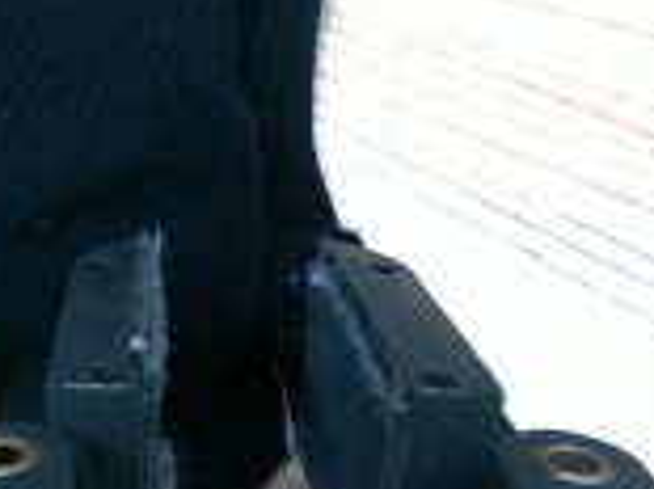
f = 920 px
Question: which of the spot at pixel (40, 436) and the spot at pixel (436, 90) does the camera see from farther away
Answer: The spot at pixel (436, 90).

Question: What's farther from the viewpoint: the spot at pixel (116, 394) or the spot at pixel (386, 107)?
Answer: The spot at pixel (386, 107).

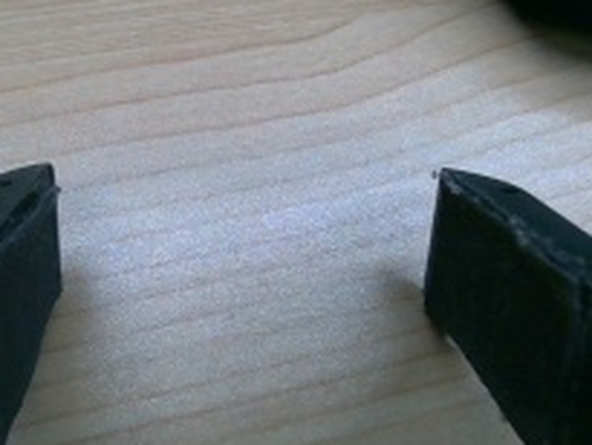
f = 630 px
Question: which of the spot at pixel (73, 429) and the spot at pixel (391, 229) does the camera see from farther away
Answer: The spot at pixel (391, 229).

